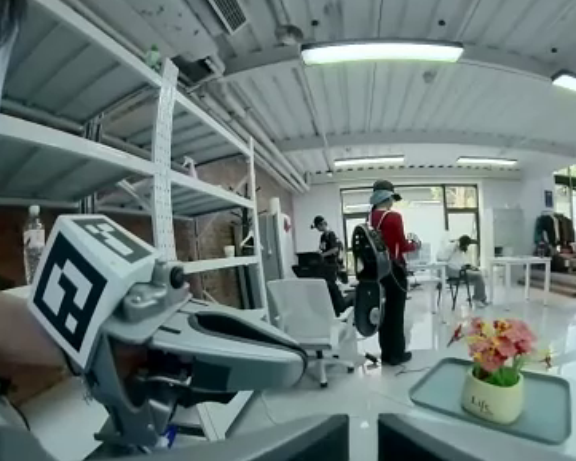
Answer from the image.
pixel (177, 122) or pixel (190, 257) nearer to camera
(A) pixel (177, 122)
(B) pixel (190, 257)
A
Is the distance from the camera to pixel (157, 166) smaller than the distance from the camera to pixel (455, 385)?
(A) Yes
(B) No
B
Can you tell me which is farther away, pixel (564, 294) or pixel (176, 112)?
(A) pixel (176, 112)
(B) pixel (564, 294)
B
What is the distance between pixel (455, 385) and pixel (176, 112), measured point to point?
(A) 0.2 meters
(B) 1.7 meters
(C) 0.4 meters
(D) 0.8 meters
B
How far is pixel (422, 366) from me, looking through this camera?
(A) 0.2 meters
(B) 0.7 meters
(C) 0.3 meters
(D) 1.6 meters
D
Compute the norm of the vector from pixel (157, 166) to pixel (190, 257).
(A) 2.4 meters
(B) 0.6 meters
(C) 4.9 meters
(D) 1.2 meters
D
